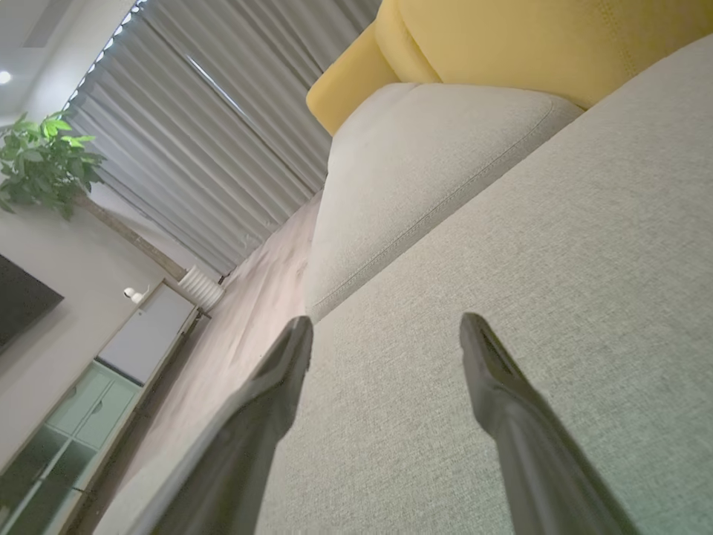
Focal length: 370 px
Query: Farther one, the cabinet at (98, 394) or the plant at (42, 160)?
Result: plant
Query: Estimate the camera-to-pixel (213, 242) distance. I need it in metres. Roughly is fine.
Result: 4.0
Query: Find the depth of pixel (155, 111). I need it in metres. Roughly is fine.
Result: 3.5
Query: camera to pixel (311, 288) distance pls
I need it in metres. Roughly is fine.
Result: 0.7
